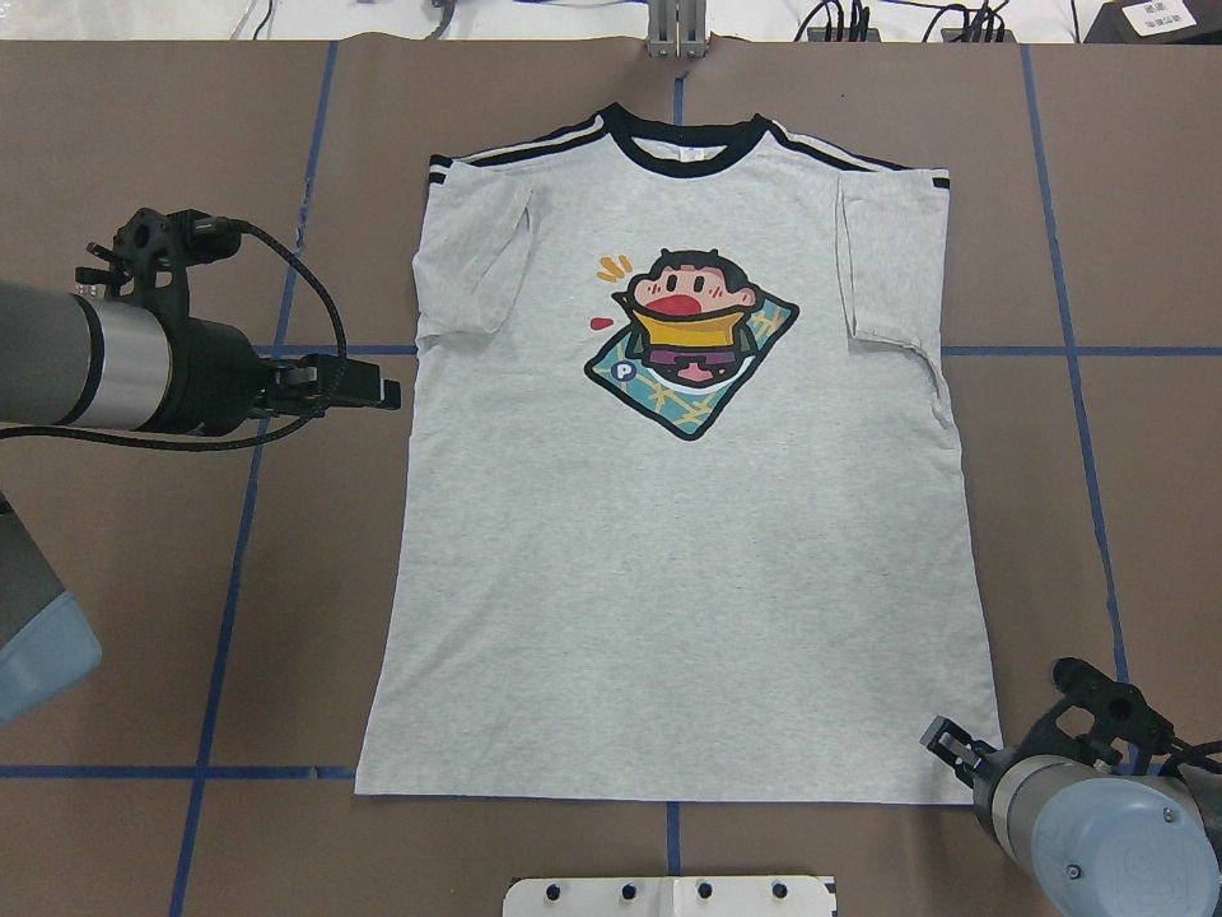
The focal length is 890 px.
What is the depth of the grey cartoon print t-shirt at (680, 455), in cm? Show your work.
Edges: (400, 448), (959, 462)
Real size ≈ 53.7 cm
Apparent size = √((959 − 400)² + (462 − 448)²) = 559 px
Depth = focal length × real size ÷ apparent size = 890 × 53.7 ÷ 559 = 85.5 cm
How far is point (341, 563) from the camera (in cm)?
81.9
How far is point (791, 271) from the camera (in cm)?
93.1
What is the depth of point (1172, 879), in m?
0.421
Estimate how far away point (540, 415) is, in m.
0.870
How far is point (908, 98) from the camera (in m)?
1.023
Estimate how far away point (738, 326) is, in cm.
90.6
